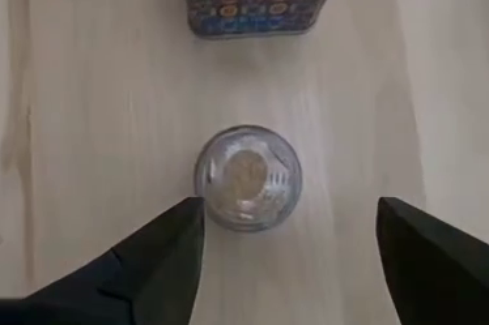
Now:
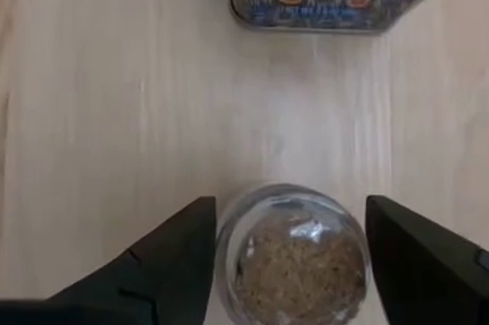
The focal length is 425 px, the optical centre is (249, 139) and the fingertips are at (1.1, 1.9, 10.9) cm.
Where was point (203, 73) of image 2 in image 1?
[174, 76]
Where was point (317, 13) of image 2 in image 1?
[251, 21]
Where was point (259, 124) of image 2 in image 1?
[220, 110]
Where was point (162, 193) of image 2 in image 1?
[151, 172]
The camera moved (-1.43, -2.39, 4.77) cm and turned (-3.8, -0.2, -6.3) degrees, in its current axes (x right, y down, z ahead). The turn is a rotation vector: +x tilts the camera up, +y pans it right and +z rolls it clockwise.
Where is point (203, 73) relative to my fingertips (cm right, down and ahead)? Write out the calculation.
Same point in image 1: (174, 76)
Lens distortion: small
Without the rotation = (174, 76) rotated by (3.8, 0.2, 6.3) degrees = (184, 39)
Shift in y = 39 − 73 = -34 px
Pixels from centre = 39 − 139 = -100 px
Depth = (focal length × move down − pixels from centre × move ahead) ÷ shift = (425 × (-2.39) − (-100) × 4.77) ÷ (-34) = (-1015.75 − (-477)) ÷ (-34) = -538.75 ÷ (-34) = 15.8 cm
Right of the camera = (x − centre x) × depth ÷ focal length = (203 − 249) × 15.8 ÷ 425 = -1.7 cm
Down from the camera = (y − centre y) × depth ÷ focal length = (73 − 139) × 15.8 ÷ 425 = -2.5 cm
Offset = (right, down, depth) − fingertips = (-1.7, -2.5, 15.8) − (1.1, 1.9, 10.9) = (-2.8, -4.4, 4.9) cm
Would the fingertips close on that exact spot? no
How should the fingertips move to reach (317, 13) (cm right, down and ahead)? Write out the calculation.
Same point in image 1: (251, 21)
Lens distortion: small
Without the rotation = (251, 21) rotated by (3.8, 0.2, 6.3) degrees = (267, -9)
Shift in x = 267 − 317 = -50 px
Pixels from centre = 267 − 249 = 18 px
Depth = (focal length × move right − pixels from centre × move ahead) ÷ shift = (425 × (-1.43) − 18 × 4.77) ÷ (-50) = (-607.75 − 85.86) ÷ (-50) = -693.61 ÷ (-50) = 13.9 cm
Right of the camera = (x − centre x) × depth ÷ focal length = (317 − 249) × 13.9 ÷ 425 = 2.2 cm
Down from the camera = (y − centre y) × depth ÷ focal length = (13 − 139) × 13.9 ÷ 425 = -4.1 cm
Offset = (right, down, depth) − fingertips = (2.2, -4.1, 13.9) − (1.1, 1.9, 10.9) = (1.1, -6.0, 3.0) cm
Would the fingertips close on that exact spot? no
